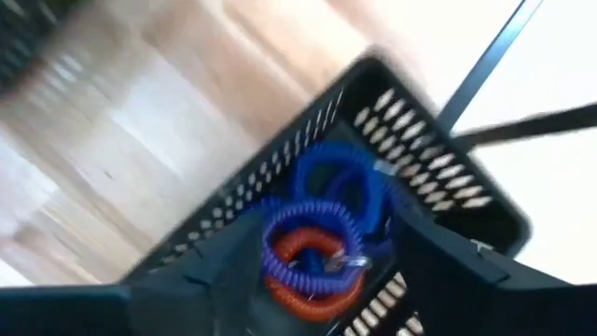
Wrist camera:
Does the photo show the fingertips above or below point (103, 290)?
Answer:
In the photo, the fingertips are above point (103, 290).
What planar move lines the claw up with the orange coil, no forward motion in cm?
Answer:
The move is 0.3 cm left and 7.0 cm down.
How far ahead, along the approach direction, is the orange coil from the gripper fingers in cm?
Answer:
Around 2.6 cm forward.
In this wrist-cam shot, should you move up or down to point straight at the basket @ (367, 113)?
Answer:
It's up.
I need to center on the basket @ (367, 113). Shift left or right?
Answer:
From what I can see, right.
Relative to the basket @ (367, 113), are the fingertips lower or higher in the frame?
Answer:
The fingertips are lower in the frame.
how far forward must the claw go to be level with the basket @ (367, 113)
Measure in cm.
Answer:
I'd say 6.6 cm.
